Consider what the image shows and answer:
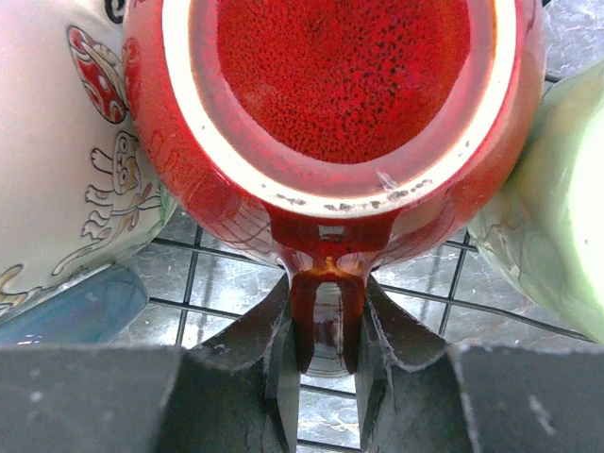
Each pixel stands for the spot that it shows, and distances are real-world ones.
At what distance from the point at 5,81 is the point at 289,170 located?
4.8cm

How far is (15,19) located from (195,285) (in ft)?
0.46

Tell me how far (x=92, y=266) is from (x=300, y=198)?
75 mm

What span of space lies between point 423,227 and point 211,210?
0.04 m

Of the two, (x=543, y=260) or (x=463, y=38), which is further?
(x=543, y=260)

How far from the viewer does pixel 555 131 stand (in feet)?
0.29

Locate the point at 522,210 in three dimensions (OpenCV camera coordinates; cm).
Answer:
(5.6, -0.4, 10.0)

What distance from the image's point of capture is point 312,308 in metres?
0.10

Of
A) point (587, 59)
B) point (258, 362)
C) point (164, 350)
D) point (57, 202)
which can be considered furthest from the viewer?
point (587, 59)

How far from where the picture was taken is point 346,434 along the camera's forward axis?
0.685ft

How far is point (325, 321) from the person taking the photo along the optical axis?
0.10 meters

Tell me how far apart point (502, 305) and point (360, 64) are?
6.65 inches

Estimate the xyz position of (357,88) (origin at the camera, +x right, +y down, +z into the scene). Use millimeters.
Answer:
(10, -26, 76)

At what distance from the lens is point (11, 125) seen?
70 millimetres

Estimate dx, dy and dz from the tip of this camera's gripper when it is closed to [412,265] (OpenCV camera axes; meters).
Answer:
(0.045, 0.002, 0.049)

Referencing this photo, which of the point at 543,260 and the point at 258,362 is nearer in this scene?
the point at 258,362

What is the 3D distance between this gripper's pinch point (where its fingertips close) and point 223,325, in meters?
0.07

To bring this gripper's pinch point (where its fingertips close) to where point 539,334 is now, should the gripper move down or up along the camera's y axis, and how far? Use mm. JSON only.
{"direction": "down", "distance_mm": 39}

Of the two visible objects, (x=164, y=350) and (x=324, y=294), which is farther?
(x=324, y=294)

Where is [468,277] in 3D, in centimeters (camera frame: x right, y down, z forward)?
(8.4, 2.6, 19.8)

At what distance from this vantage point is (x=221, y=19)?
0.07 metres

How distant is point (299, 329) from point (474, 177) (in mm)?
56

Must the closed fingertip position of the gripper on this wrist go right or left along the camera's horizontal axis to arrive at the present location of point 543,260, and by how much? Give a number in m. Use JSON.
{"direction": "right", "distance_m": 0.050}

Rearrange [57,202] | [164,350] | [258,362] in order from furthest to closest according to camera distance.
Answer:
[57,202], [258,362], [164,350]

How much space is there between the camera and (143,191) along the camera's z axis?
12.6cm

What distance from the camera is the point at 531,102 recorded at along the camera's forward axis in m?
0.08

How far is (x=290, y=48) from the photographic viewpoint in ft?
0.25
